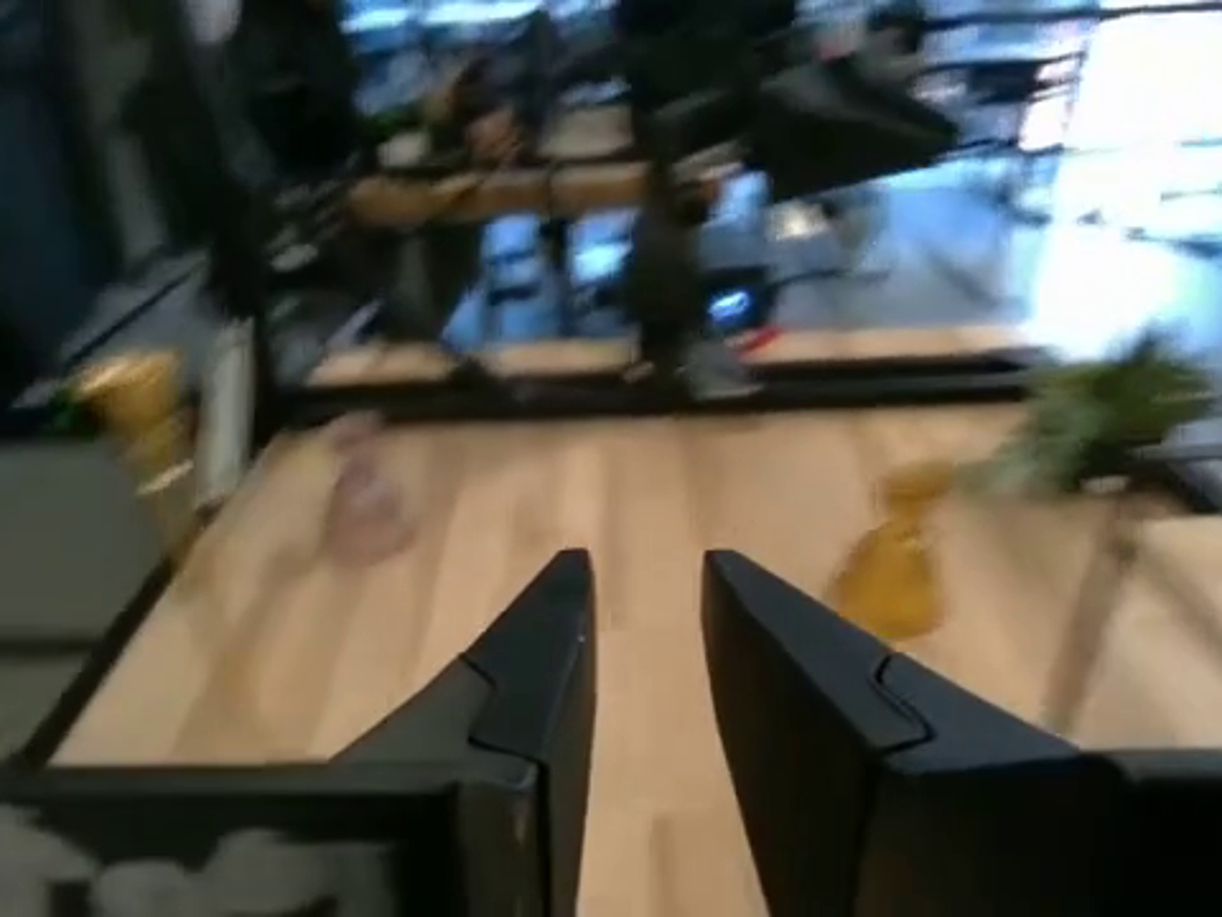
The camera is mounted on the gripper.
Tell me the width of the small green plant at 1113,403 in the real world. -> It measures about 8.2 cm.
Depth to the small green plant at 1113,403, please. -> It's 56.7 cm away.
